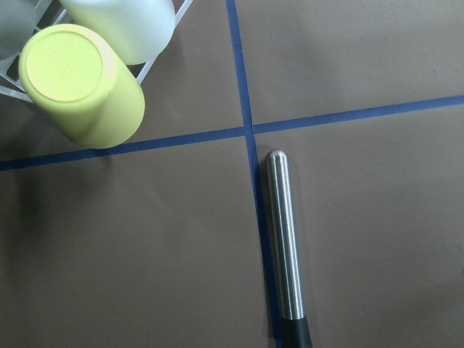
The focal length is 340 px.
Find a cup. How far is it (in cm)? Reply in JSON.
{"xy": [73, 75], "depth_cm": 20.2}
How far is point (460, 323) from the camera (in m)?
0.362
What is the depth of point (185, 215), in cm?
35.9
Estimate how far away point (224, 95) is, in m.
0.357
